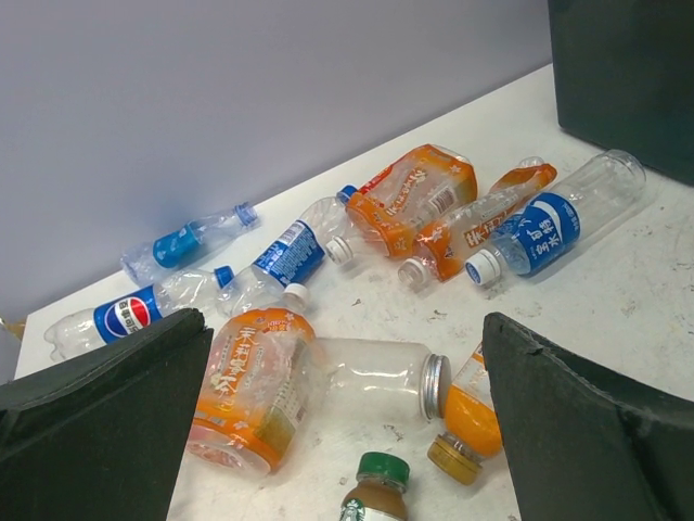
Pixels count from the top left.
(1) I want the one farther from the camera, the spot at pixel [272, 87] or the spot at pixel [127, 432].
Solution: the spot at pixel [272, 87]
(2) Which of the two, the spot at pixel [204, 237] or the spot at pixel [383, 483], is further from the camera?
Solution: the spot at pixel [204, 237]
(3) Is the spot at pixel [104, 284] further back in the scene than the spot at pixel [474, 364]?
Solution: yep
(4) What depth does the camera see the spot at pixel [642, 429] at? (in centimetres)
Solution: roughly 6.4cm
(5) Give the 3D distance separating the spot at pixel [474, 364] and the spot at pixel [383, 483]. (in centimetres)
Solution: roughly 11.3cm
